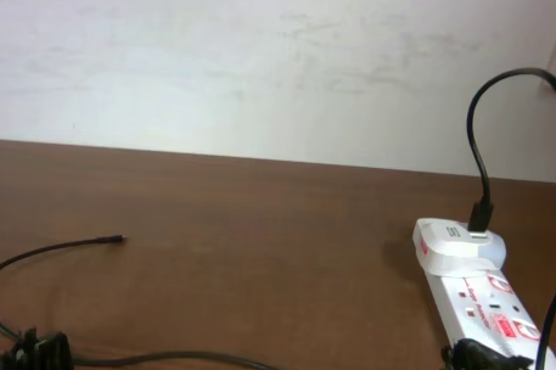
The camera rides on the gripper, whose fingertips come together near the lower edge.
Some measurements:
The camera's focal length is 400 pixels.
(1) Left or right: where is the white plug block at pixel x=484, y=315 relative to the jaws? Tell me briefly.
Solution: Right.
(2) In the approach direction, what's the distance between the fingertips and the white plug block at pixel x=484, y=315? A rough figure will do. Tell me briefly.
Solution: 177 mm or so.
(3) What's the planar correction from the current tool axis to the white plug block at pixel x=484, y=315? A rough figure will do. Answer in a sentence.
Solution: It's 173 mm right and 133 mm down.
